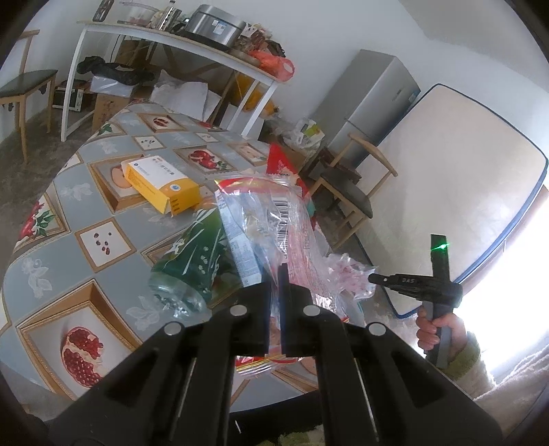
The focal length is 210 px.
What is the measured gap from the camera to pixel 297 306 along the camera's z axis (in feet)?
0.274

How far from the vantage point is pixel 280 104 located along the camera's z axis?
212.6 cm

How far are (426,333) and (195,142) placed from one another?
0.657 m

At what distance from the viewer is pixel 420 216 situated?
137.5 cm

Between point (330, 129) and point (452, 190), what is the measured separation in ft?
4.262

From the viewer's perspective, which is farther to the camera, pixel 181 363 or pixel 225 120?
pixel 225 120

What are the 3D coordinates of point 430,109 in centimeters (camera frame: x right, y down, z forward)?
(149.8, -105.4, 142.6)

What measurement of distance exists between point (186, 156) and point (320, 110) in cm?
214.6

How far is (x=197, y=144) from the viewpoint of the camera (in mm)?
515

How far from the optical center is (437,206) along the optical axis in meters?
1.265

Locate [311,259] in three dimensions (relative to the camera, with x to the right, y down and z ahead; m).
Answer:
(0.026, 0.029, 0.149)

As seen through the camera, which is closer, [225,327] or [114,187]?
[225,327]

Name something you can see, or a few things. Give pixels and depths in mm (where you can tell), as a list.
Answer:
- clear wrapper [271, 220]
- cluttered white shelf table [178, 38]
- green bottle [196, 261]: 197 mm
- yellow box [161, 185]: 280 mm

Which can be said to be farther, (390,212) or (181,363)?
(390,212)

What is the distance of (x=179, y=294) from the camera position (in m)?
0.166

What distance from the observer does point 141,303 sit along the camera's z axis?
18.7 cm

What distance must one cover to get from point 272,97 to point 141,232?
2.252 meters

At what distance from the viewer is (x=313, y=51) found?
1711 millimetres
